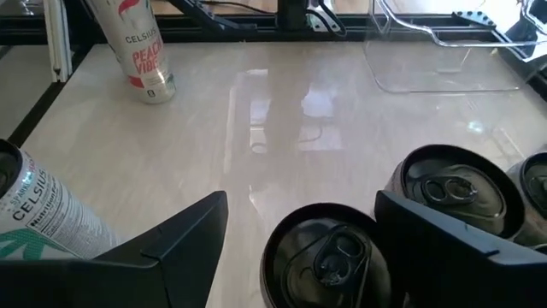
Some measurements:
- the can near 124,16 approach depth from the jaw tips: 0.230 meters
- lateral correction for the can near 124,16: left
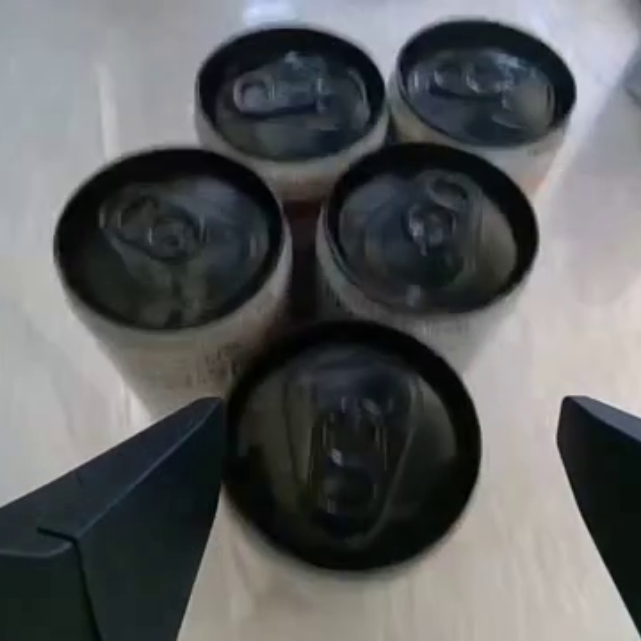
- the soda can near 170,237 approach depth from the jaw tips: 0.049 meters
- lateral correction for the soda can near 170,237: left
